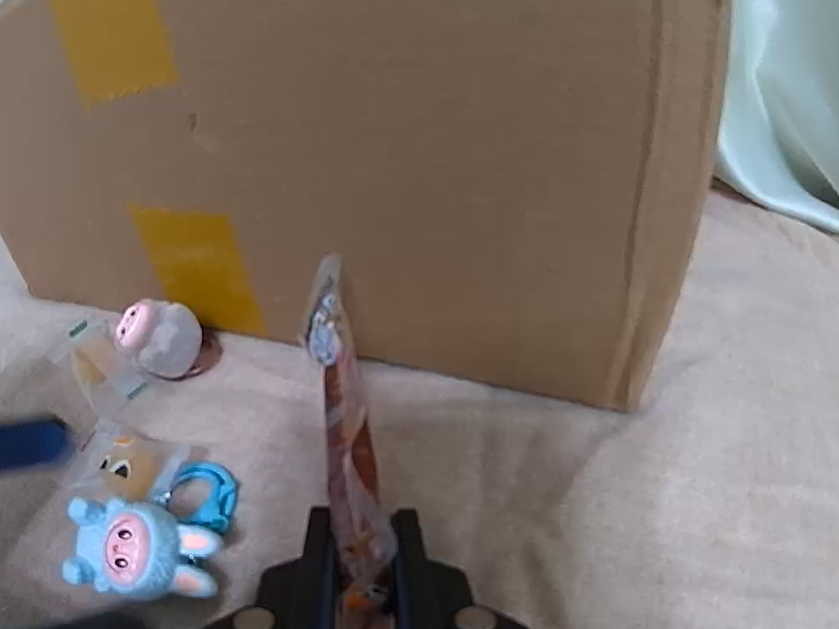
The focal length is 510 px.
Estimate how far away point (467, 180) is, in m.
0.116
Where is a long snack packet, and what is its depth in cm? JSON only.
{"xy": [362, 533], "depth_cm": 11.3}
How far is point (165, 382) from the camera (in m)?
0.197
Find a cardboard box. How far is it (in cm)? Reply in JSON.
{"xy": [436, 56], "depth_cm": 9.4}
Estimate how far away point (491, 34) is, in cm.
8.6
